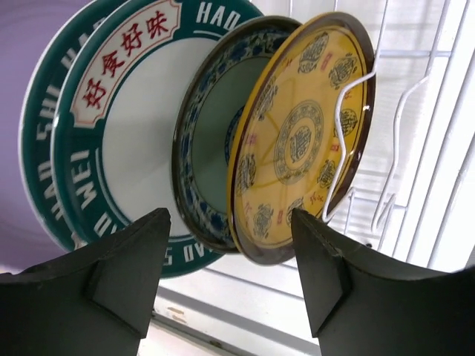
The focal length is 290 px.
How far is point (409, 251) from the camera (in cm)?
26.0
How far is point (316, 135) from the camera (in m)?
0.19
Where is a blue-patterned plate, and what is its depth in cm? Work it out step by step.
Pixel: (220, 89)
Edges: (193, 234), (253, 19)
Size in the image = √((253 - 193)² + (234 - 19)²) = 223 px
True size ≈ 11.7 cm
Depth = focal length × true size / size in the image = 290 × 11.7 / 223 = 15.2 cm
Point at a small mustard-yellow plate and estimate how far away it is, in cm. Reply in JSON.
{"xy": [286, 152], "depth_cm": 17.6}
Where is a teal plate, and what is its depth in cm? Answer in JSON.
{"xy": [128, 79], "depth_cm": 14.2}
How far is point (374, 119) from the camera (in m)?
0.23
